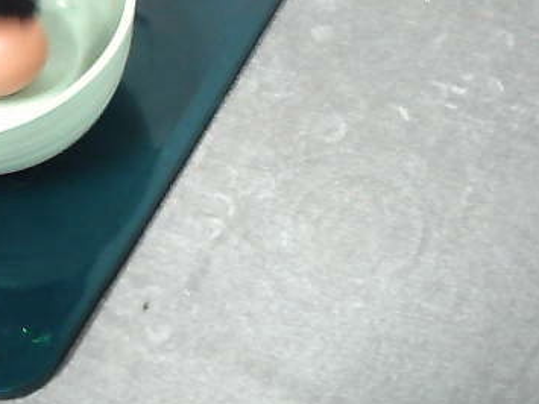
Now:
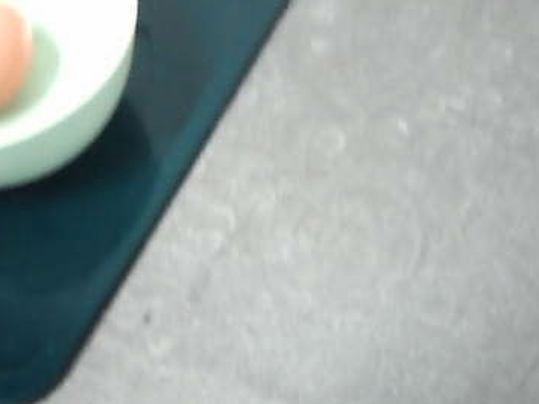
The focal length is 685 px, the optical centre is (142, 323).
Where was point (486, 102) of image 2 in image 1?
[487, 89]
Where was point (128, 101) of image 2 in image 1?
[126, 88]
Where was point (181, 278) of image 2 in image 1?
[180, 265]
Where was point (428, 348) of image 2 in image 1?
[428, 335]
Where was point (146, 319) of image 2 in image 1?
[144, 306]
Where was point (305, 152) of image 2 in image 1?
[305, 139]
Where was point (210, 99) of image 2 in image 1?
[209, 86]
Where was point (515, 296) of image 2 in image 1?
[515, 283]
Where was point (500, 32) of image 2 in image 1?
[501, 19]
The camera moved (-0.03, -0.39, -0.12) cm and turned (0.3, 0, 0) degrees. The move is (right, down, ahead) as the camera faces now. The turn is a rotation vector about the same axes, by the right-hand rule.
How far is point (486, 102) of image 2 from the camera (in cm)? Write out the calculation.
Same point in image 1: (487, 89)
Lens distortion: small
Without the rotation = (487, 89) rotated by (-0.3, 0, 0) degrees = (486, 93)
Shift in y = 93 − 102 = -9 px, too small to triangulate
Depth by eye ≈ 30.8 cm
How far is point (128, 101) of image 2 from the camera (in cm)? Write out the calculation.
Same point in image 1: (126, 88)
Lens distortion: small
Without the rotation = (126, 88) rotated by (-0.3, 0, 0) degrees = (126, 92)
Shift in y = 92 − 101 = -9 px, too small to triangulate
Depth by eye ≈ 32.5 cm
